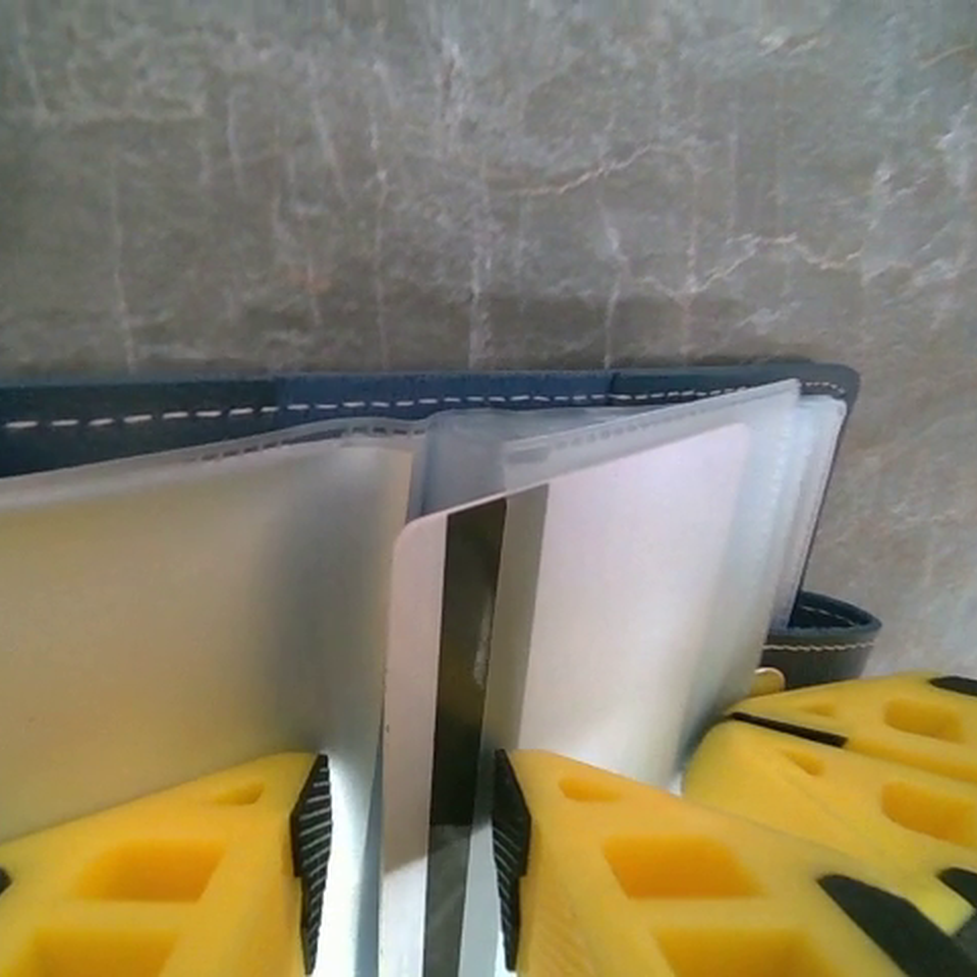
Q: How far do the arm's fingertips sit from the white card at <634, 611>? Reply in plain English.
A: Straight-line range from the fingertips to the white card at <634, 611>: 34 millimeters.
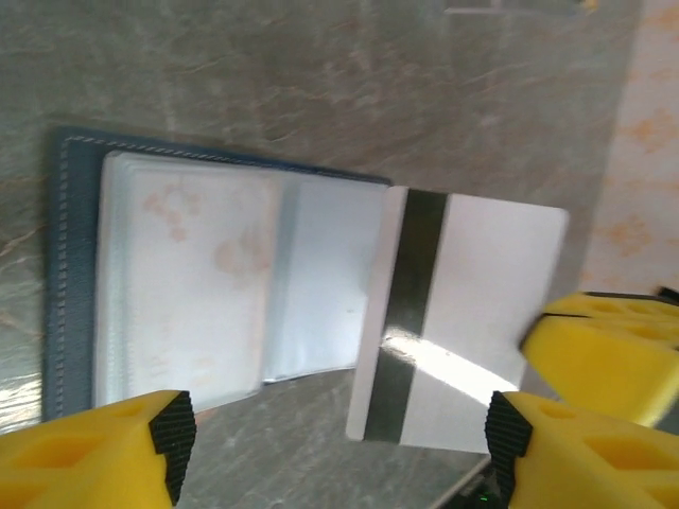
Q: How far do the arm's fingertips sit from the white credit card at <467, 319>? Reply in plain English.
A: Straight-line range from the fingertips to the white credit card at <467, 319>: 56 millimeters.
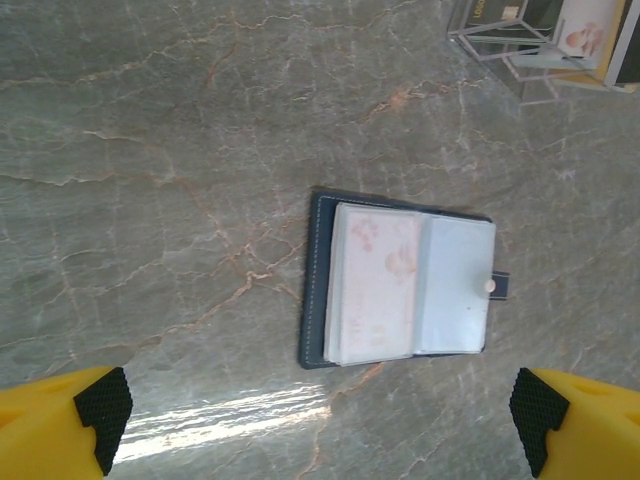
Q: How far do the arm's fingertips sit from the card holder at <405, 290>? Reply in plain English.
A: Straight-line range from the fingertips to the card holder at <405, 290>: 171 millimeters.
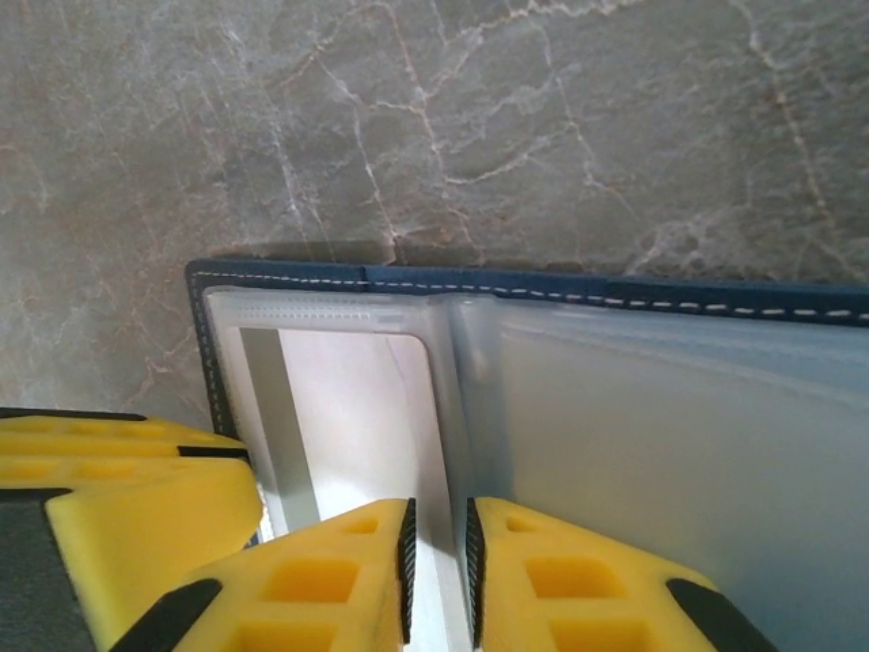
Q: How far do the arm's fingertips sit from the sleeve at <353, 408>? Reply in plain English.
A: Straight-line range from the fingertips to the sleeve at <353, 408>: 28 millimeters.
